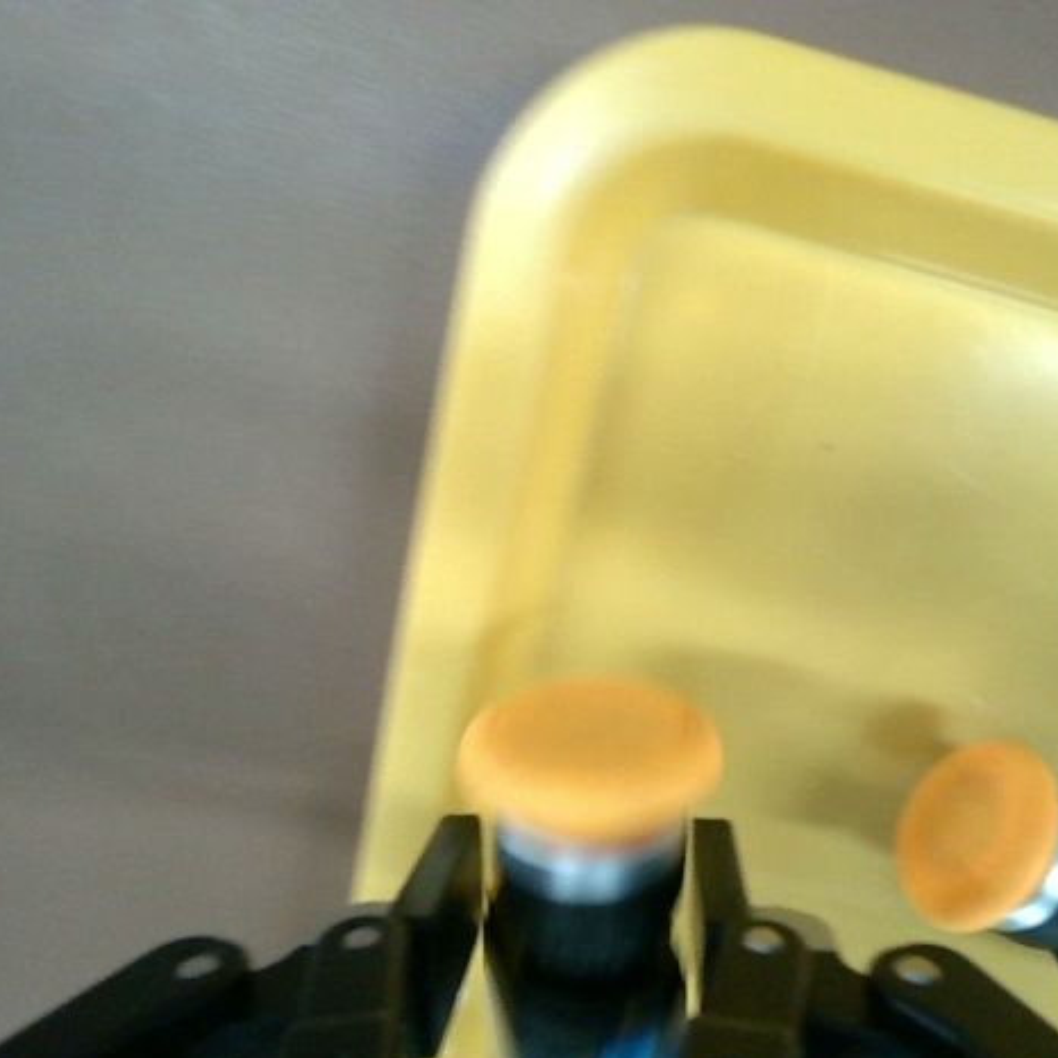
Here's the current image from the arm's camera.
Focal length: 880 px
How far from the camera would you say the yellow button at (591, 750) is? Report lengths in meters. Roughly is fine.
0.14 m.

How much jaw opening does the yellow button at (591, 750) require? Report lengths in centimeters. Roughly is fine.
4 cm.

